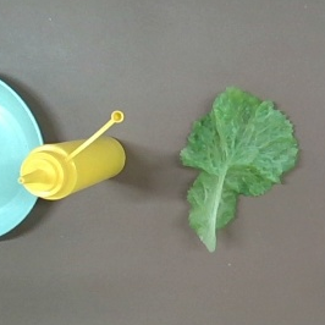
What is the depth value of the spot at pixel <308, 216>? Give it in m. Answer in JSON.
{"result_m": 0.514}
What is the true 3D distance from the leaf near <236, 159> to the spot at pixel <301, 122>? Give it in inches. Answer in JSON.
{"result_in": 3.2}
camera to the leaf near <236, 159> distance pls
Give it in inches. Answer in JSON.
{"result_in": 19.9}
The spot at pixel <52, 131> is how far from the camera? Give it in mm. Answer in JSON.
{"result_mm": 570}
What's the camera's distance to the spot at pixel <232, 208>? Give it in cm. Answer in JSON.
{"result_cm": 52.2}
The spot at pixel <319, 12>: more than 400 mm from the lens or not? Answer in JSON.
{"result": true}
